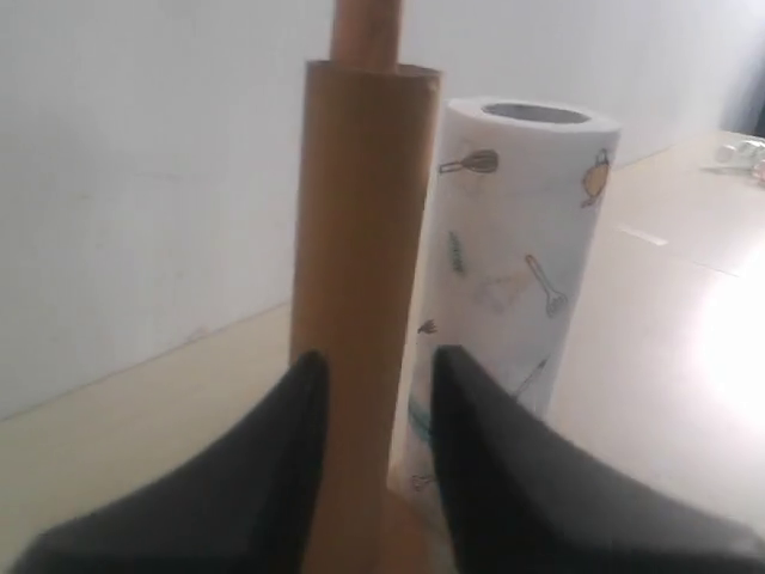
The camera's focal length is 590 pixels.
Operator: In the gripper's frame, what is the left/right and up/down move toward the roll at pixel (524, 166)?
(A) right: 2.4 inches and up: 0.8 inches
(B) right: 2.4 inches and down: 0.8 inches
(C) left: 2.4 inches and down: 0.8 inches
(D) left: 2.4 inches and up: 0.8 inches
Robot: (A) right: 2.4 inches and up: 0.8 inches
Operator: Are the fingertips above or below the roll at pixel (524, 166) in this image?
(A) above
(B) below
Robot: (B) below
